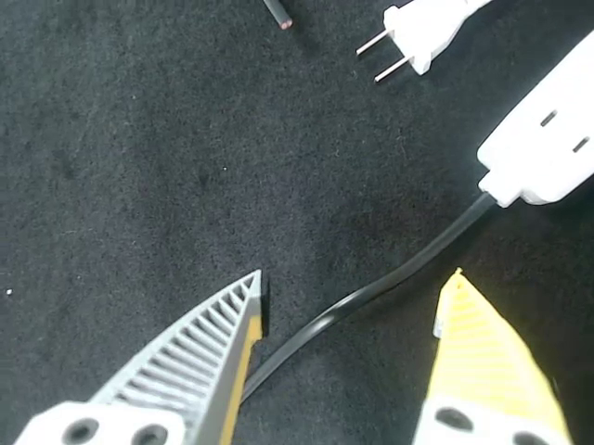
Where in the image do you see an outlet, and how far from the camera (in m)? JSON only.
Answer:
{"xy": [548, 148], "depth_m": 0.129}

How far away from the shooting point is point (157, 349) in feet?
0.29

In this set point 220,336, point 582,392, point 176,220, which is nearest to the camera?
point 220,336

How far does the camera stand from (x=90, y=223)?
0.17m

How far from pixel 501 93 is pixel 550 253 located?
0.06 meters

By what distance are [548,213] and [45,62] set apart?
208 mm

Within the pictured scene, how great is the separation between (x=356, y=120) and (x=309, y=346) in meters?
0.08

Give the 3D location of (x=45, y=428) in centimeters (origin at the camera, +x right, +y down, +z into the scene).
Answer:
(-4.0, 3.3, 6.7)

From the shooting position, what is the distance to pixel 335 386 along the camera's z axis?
0.15 m

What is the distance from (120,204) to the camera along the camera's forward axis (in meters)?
0.17

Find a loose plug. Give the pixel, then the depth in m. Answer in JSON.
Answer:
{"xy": [408, 37], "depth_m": 0.145}

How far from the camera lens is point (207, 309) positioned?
10.2 centimetres

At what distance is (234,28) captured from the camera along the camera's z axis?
165mm

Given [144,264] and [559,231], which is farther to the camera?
[144,264]

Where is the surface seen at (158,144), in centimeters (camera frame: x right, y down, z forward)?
(-5.5, -3.1, 16.8)

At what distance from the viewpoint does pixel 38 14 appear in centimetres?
18.5

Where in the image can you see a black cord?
(371, 292)

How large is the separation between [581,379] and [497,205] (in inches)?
2.35

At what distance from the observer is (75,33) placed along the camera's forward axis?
180 millimetres

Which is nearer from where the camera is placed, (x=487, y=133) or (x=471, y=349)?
(x=471, y=349)
